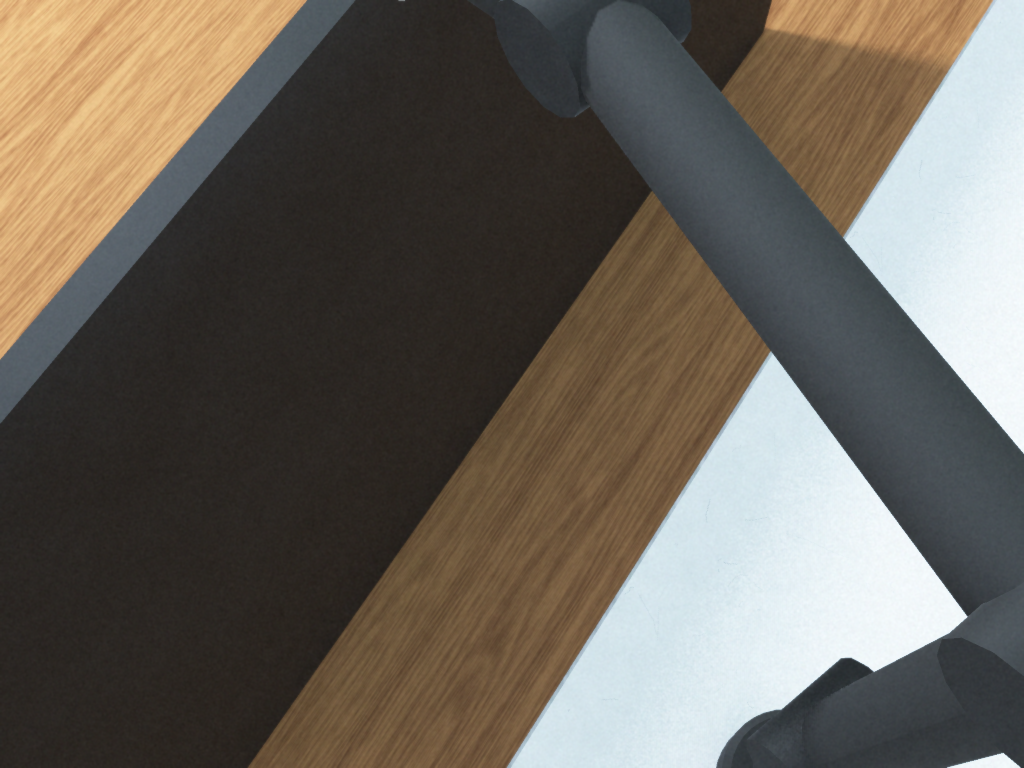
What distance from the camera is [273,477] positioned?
1009mm

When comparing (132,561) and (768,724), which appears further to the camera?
(132,561)

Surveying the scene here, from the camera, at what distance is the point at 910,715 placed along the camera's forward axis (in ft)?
1.58

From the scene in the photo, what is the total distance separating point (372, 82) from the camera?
800 millimetres

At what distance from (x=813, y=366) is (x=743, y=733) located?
1.137ft

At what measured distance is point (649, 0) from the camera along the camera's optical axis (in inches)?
21.78

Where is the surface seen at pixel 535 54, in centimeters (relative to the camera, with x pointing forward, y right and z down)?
(56.4, 0.9, -12.7)

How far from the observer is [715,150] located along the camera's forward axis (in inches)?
19.51

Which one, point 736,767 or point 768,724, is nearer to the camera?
point 768,724

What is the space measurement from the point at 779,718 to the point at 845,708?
81mm

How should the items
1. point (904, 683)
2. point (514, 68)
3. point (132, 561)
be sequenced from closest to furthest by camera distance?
point (904, 683) < point (514, 68) < point (132, 561)

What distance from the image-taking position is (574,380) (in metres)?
1.56

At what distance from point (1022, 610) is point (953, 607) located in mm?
442

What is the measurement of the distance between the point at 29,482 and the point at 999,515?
0.47 meters

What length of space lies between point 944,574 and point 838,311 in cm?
8.7

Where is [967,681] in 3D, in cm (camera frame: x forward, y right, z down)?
(39.7, 12.3, 8.1)

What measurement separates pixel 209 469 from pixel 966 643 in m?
0.59

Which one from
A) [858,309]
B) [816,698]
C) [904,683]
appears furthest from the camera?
[816,698]

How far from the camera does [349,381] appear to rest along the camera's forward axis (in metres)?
1.04

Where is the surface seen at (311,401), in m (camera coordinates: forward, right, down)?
(0.994, -0.136, 0.012)

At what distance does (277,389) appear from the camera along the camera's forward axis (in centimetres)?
92.4

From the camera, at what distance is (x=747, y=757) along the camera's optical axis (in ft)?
2.42

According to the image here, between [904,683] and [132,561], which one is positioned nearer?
[904,683]
